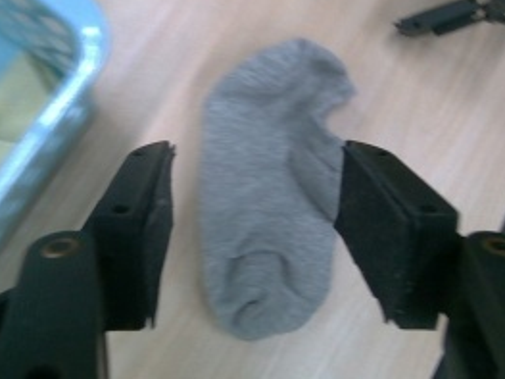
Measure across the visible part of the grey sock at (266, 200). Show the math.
Actual size ≈ 14.5 cm
Edge pixels: (250, 339), (285, 43)
Size in the image = √((285 - 250)² + (339 - 43)²) = 298 px
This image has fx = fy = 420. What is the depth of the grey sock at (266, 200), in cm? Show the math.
Distance from the camera = focal length · actual size / size in the image = 420 · 14.5 / 298 = 20.4 cm
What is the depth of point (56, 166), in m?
0.196
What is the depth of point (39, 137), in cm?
11.8
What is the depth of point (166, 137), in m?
0.209
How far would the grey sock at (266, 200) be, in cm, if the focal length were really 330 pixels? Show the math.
Distance from the camera = focal length · actual size / size in the image = 330 · 14.5 / 298 = 16.1 cm
